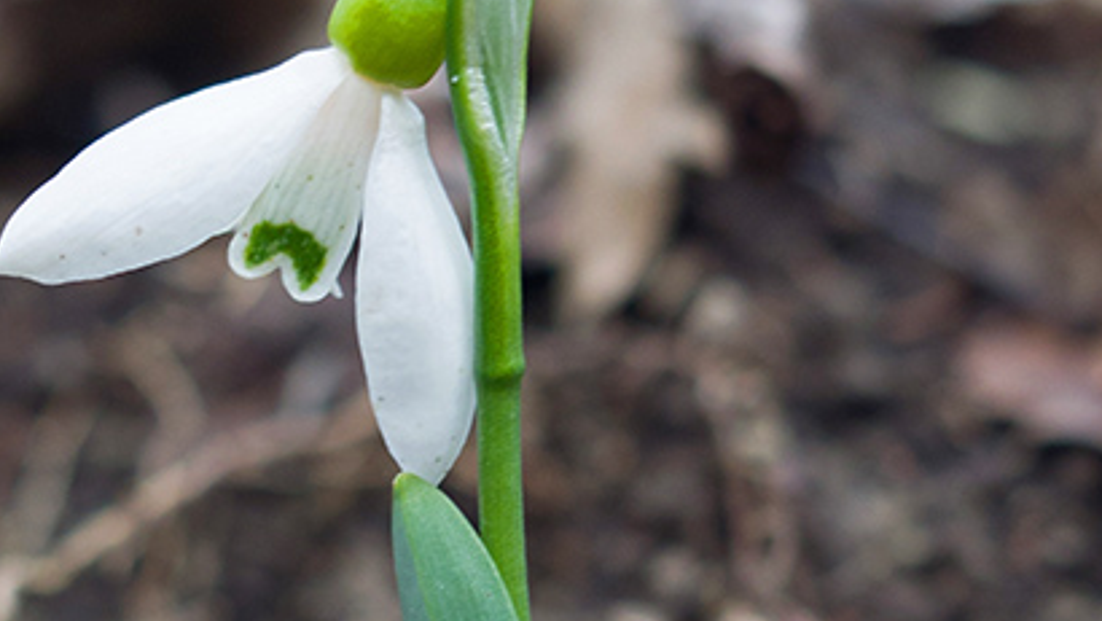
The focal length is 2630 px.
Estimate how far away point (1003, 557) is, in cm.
27.6
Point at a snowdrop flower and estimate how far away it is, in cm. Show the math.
Pixel: (302, 197)
Edge pixels: (98, 138), (469, 256)
Apparent size = √((469 - 98)² + (256 - 138)²) = 389 px
Real size ≈ 2.8 cm
Distance from the camera = focal length × real size / apparent size = 2630 × 2.8 / 389 = 18.9 cm
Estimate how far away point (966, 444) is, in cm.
28.6
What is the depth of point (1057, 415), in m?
0.28
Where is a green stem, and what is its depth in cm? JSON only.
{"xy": [495, 146], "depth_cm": 18.6}
